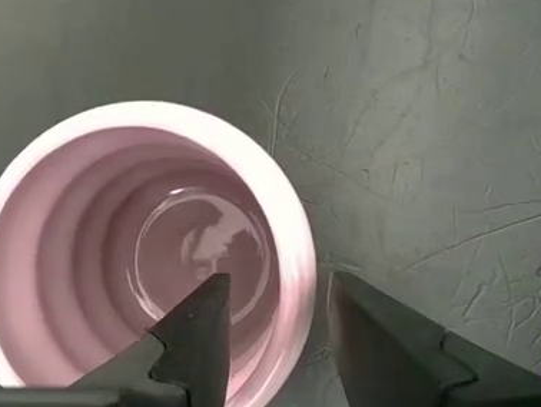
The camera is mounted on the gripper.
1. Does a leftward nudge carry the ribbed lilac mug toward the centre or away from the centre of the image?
away from the centre
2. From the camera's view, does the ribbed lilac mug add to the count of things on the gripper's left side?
yes
